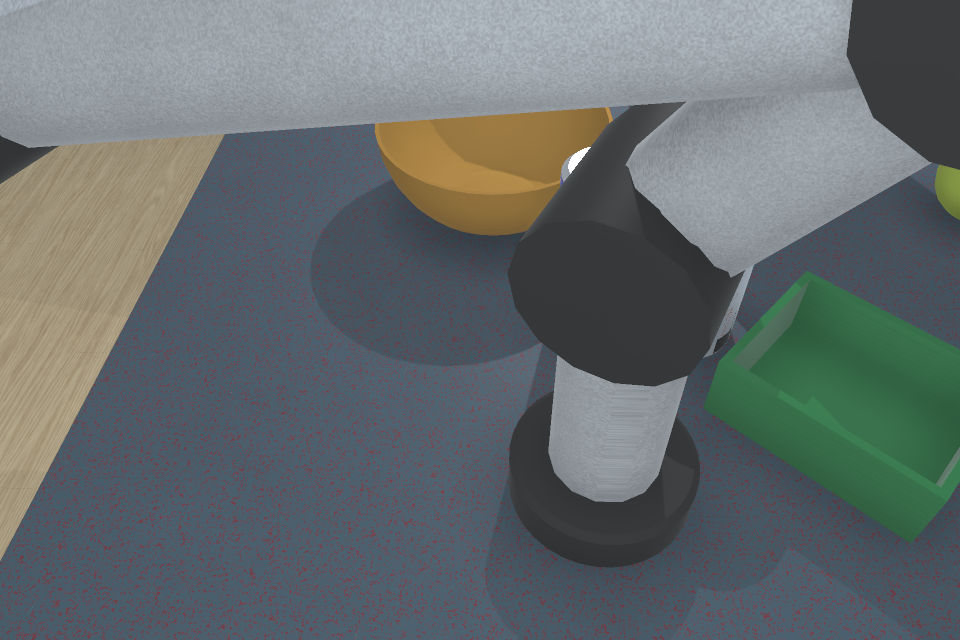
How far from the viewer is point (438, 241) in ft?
2.025

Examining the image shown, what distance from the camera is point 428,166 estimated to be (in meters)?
0.656

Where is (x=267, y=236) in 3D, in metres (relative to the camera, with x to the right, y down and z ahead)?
(-0.172, -0.067, 0.624)

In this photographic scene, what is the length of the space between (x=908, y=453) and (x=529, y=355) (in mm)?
244

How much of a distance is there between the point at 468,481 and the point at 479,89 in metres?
0.294

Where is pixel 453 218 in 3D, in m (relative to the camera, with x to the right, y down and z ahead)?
(-0.019, -0.074, 0.564)

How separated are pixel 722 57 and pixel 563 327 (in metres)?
0.136

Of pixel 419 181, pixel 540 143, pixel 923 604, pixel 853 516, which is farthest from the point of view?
pixel 540 143

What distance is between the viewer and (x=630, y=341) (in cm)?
30.0

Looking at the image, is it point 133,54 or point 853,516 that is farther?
point 853,516

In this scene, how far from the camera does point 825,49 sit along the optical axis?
19.5 cm

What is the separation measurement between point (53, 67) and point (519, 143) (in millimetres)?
461

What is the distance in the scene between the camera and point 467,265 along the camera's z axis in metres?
0.598

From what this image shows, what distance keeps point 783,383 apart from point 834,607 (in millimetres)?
149

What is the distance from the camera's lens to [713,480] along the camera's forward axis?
0.468 metres

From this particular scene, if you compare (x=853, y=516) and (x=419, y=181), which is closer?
(x=853, y=516)

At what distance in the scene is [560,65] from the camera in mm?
214

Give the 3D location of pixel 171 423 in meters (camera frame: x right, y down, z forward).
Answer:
(-0.200, 0.067, 0.501)

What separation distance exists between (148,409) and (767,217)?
1.362ft

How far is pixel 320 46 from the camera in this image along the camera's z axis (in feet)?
0.746

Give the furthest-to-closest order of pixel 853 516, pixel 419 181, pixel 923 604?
pixel 419 181 > pixel 853 516 > pixel 923 604

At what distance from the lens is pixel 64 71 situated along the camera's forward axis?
25.6 cm

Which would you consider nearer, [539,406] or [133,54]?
[133,54]
